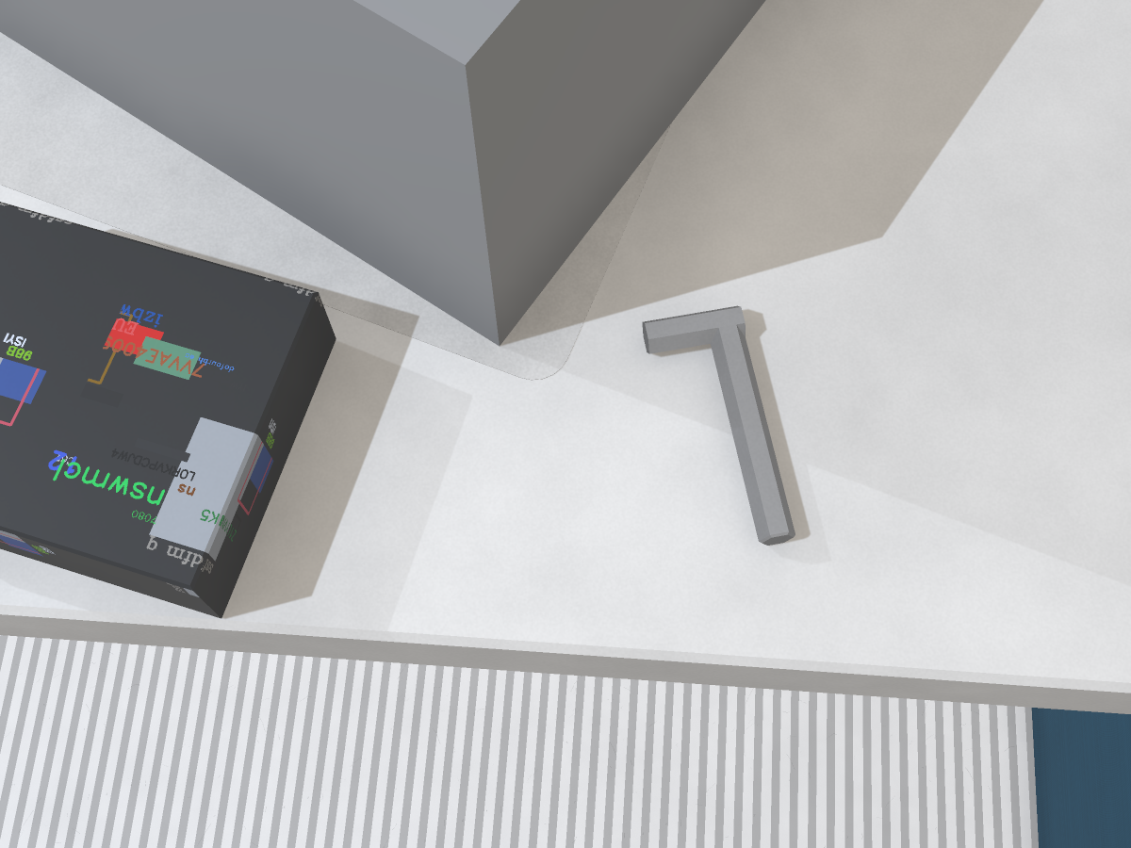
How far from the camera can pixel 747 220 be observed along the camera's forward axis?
370 mm

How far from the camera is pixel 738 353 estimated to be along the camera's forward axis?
34.7cm

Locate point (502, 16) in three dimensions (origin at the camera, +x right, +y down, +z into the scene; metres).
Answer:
(-0.011, -0.073, 0.249)

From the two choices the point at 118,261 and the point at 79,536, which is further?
the point at 118,261

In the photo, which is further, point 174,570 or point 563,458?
point 563,458

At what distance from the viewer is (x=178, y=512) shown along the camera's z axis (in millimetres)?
311

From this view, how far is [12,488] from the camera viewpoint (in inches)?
12.34

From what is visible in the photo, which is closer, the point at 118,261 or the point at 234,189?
the point at 118,261

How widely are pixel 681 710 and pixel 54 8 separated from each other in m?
1.009

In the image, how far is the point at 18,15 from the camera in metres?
0.371

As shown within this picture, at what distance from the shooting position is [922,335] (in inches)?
14.06

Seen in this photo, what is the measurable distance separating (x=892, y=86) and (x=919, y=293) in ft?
0.211

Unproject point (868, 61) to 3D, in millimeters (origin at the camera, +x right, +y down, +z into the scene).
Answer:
(85, -102, 388)

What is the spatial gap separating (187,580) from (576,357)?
0.113 meters

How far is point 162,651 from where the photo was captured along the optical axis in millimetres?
1282

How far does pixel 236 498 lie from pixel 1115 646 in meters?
0.209

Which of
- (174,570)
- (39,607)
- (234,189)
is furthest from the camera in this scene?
(234,189)

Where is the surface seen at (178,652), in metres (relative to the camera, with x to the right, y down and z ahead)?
(-0.359, 0.212, 1.282)

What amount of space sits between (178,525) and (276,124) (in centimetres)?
9.6

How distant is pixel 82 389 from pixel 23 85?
4.52 inches

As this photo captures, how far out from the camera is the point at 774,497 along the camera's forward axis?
13.11 inches

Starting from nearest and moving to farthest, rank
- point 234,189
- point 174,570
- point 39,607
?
point 174,570 → point 39,607 → point 234,189

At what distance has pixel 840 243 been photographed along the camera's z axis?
0.367 m
